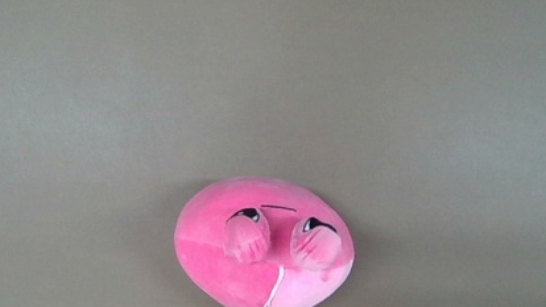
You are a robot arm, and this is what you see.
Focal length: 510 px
How wide should I open the fingers to get around the pink toy, in mm? Answer in JSON. -> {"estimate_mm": 166}
Tell me the distance from the viewpoint to the pink toy. (Unit: mm) Answer in JSON. -> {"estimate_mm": 440}
